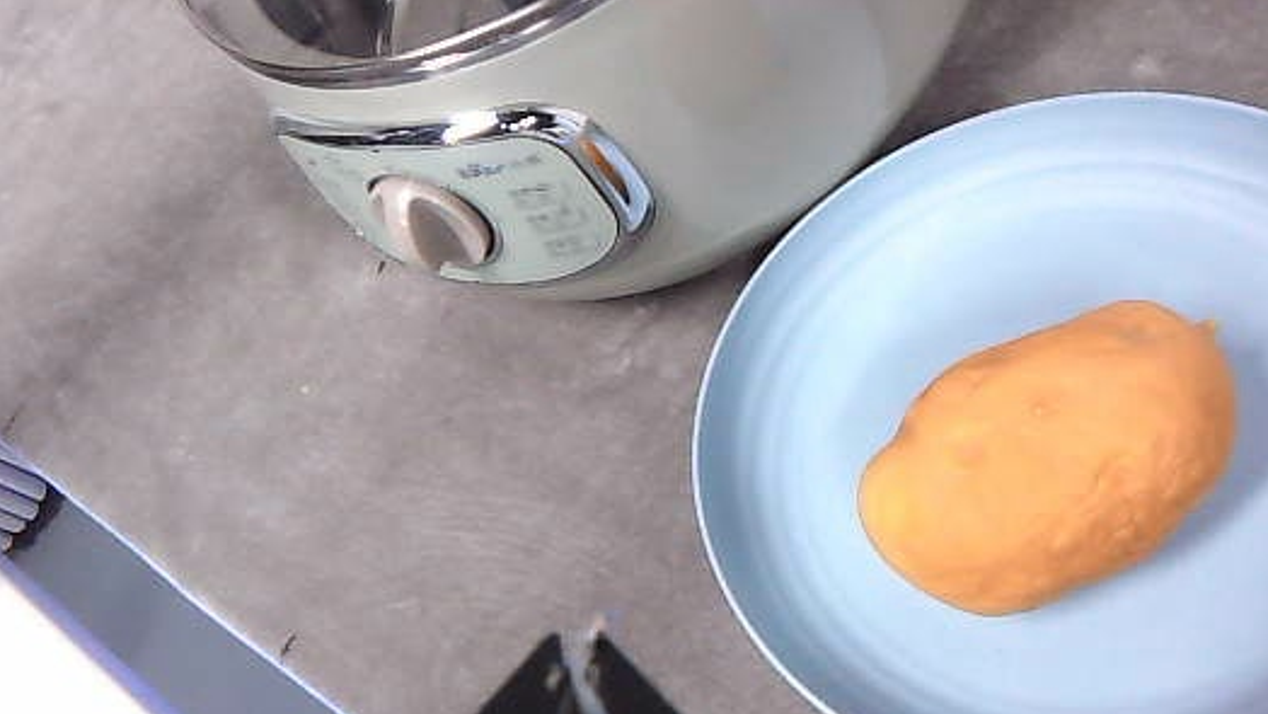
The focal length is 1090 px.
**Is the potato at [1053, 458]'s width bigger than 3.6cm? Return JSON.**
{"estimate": true}

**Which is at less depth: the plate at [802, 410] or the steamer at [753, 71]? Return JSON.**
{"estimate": "steamer"}

